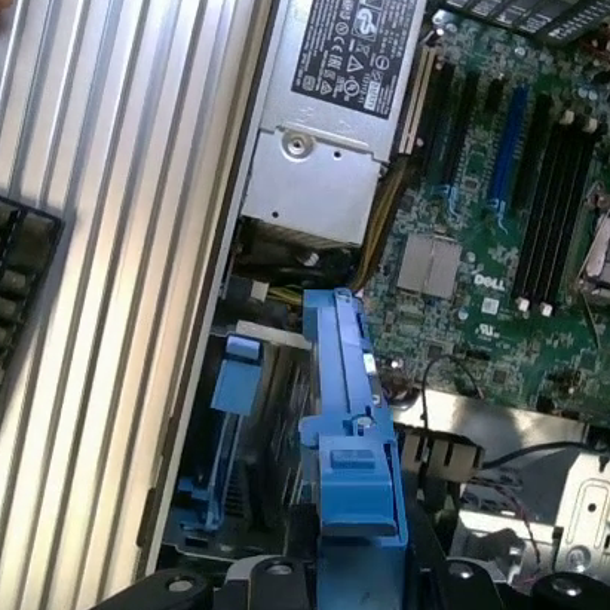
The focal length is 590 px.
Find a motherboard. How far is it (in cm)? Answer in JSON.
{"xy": [545, 263], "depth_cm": 45.7}
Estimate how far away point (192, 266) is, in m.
0.441
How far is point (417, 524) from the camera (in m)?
0.119
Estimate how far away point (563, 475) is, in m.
0.393
